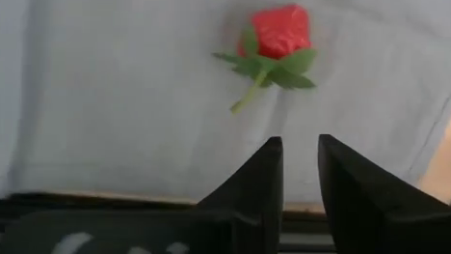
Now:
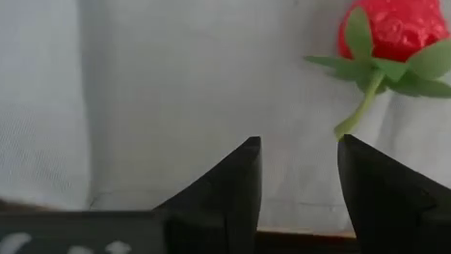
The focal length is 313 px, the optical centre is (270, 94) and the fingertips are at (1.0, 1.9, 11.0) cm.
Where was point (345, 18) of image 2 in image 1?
[243, 29]
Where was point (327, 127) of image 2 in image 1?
[228, 109]
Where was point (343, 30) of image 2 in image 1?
[241, 37]
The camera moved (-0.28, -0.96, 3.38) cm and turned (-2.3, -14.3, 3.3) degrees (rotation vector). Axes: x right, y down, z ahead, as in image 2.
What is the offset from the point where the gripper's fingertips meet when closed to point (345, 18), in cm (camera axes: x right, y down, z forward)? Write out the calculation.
Match in image 1: (243, 29)
Lens distortion: small
Corrected for the turn = (243, 29) rotated by (2.3, 14.3, -3.3) degrees = (318, 15)
Shift in x = 318 - 345 = -27 px
Pixels from centre = 318 - 270 = 48 px
Depth = (focal length * move right - pixels from centre * move ahead) / shift = (313 * (-0.28) - 48 * 3.38) / (-27) = (-87.64 - 162.24) / (-27) = -249.88 / (-27) = 9.3 cm
Right of the camera = (x - centre x) * depth / focal length = (345 - 270) * 9.3 / 313 = 2.2 cm
Down from the camera = (y - centre y) * depth / focal length = (18 - 94) * 9.3 / 313 = -2.3 cm
Offset = (right, down, depth) - fingertips = (2.2, -2.3, 9.3) - (1.0, 1.9, 11.0) = (1.2, -4.2, -1.7) cm
Is that point where the fingertips would close? no
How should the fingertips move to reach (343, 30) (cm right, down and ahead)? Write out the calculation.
Match in image 1: (241, 37)
Lens distortion: small
Corrected for the turn = (241, 37) rotated by (2.3, 14.3, -3.3) degrees = (316, 23)
Shift in x = 316 - 343 = -27 px
Pixels from centre = 316 - 270 = 46 px
Depth = (focal length * move right - pixels from centre * move ahead) / shift = (313 * (-0.28) - 46 * 3.38) / (-27) = (-87.64 - 155.48) / (-27) = -243.12 / (-27) = 9.0 cm
Right of the camera = (x - centre x) * depth / focal length = (343 - 270) * 9.0 / 313 = 2.1 cm
Down from the camera = (y - centre y) * depth / focal length = (30 - 94) * 9.0 / 313 = -1.8 cm
Offset = (right, down, depth) - fingertips = (2.1, -1.8, 9.0) - (1.0, 1.9, 11.0) = (1.1, -3.7, -2.0) cm
Is that point where the fingertips would close? no
